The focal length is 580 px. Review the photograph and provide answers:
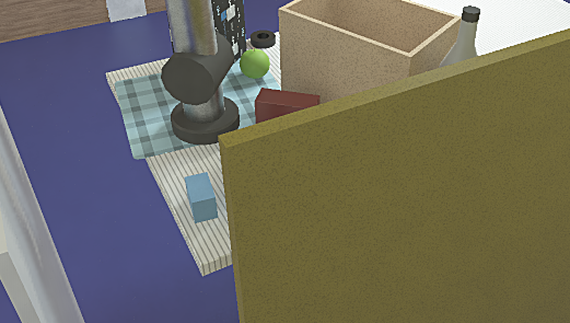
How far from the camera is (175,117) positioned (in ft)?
3.83

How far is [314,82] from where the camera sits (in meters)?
1.17

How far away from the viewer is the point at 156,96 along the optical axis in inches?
50.68

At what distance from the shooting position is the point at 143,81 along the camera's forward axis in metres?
1.34

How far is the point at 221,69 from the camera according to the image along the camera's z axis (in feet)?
3.56

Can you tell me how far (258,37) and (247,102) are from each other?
281mm

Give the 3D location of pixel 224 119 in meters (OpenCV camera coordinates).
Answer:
(-0.119, -0.084, 1.158)

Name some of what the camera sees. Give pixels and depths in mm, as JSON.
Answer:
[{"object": "block", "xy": [201, 197], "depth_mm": 973}]

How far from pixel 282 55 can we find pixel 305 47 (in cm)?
7.2

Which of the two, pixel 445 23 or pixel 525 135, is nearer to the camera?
pixel 525 135

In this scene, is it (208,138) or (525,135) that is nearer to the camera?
(525,135)

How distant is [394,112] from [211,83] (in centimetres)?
53.9

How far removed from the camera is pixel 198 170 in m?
1.10

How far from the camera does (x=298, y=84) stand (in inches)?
47.32

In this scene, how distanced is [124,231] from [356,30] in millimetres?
1336

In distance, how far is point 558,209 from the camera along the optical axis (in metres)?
0.91

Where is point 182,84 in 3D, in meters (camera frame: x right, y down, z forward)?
(-0.190, -0.142, 1.078)
